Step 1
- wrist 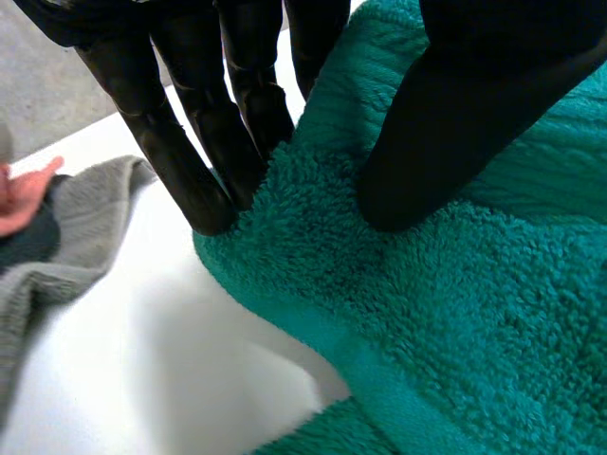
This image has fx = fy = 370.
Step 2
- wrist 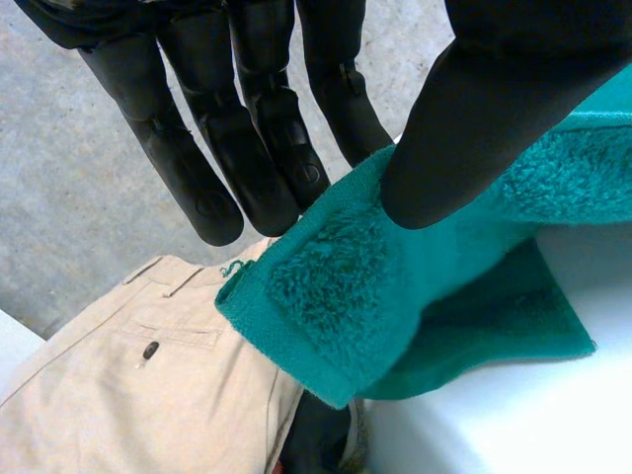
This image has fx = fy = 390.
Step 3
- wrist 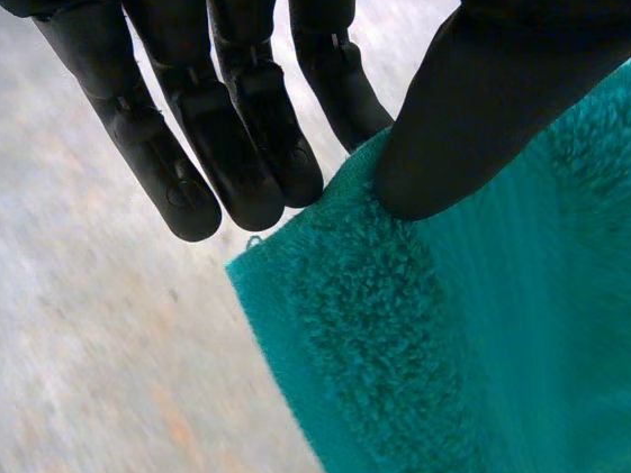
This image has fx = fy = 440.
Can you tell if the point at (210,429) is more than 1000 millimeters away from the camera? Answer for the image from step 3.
nope
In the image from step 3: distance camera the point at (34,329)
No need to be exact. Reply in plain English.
Judging by eye, the point at (34,329) is 573 millimeters from the camera.
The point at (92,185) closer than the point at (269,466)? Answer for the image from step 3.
nope
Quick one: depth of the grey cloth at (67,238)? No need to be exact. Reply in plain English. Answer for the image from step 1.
The grey cloth at (67,238) appears at a camera distance of 249 millimeters.
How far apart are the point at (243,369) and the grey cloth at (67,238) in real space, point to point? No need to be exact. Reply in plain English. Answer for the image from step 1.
The point at (243,369) and the grey cloth at (67,238) sit about 180 millimeters from each other.
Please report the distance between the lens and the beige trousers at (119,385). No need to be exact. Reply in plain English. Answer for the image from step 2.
The camera sees the beige trousers at (119,385) at a depth of 296 millimeters.
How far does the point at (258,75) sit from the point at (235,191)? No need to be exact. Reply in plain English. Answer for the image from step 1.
The 3D distance between the point at (235,191) and the point at (258,75) comes to 44 millimeters.
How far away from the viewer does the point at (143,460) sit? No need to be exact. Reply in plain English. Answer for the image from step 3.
The picture puts the point at (143,460) at a depth of 493 millimeters.
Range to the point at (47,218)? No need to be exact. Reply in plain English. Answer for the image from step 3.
The distance from the camera to the point at (47,218) is 642 millimeters.
